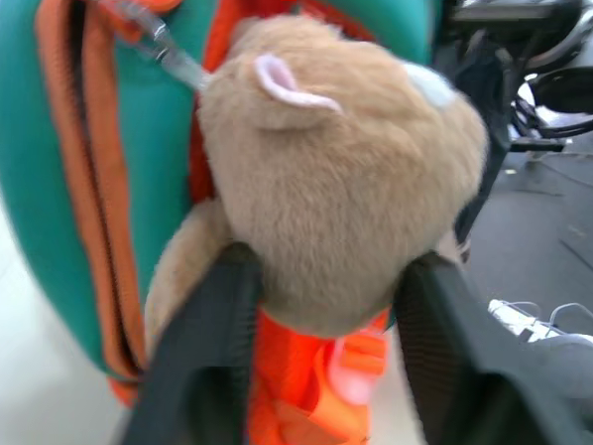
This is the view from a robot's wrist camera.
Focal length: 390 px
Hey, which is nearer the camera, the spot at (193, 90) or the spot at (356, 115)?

The spot at (356, 115) is nearer the lens.

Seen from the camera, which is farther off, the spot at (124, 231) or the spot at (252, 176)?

The spot at (124, 231) is further.

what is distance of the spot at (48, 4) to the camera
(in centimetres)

That's 9.0 centimetres.

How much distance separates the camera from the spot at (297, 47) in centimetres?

It's about 8.1 centimetres away.

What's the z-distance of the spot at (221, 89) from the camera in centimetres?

Roughly 8.2 centimetres from the viewpoint.

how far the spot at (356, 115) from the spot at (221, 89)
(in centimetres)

Around 2.9 centimetres.

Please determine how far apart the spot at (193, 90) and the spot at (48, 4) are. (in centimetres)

Estimated: 3.9 centimetres.

